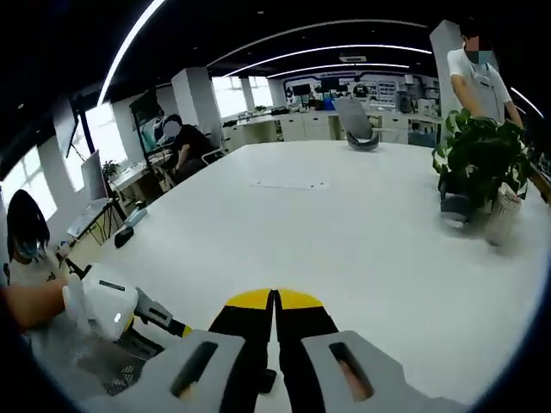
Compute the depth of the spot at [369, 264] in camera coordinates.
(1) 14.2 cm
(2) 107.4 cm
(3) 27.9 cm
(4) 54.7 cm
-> 3
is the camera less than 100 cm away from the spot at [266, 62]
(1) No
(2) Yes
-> 1
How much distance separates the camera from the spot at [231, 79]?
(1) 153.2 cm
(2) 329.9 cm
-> 2
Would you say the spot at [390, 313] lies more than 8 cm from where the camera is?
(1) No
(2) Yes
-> 2
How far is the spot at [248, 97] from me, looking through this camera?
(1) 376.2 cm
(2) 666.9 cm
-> 1
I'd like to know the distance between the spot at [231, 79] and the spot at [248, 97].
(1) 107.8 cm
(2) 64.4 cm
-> 2
